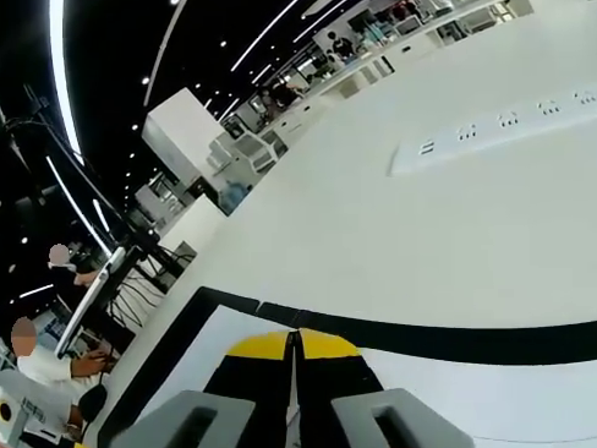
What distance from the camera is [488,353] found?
0.070 meters

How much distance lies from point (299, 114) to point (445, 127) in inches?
95.80

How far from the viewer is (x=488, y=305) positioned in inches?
3.33

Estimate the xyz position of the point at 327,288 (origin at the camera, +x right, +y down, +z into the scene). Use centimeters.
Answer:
(2.0, 4.4, 17.3)

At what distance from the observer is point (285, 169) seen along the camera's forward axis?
573mm

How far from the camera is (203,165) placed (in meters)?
4.041

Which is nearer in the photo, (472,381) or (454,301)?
(472,381)

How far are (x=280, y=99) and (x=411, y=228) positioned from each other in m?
5.097

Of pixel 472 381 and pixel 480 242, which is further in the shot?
pixel 480 242

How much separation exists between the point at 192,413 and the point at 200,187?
4524mm

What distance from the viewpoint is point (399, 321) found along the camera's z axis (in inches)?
4.50

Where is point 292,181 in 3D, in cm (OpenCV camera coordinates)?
(-0.9, -7.3, 44.3)

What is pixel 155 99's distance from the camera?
3857 mm

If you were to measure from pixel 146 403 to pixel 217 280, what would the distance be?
0.189 metres

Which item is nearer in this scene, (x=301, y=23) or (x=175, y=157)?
(x=175, y=157)

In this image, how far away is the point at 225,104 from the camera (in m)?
5.025

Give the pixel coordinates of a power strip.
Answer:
(522, 123)

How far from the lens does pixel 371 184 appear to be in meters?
0.243
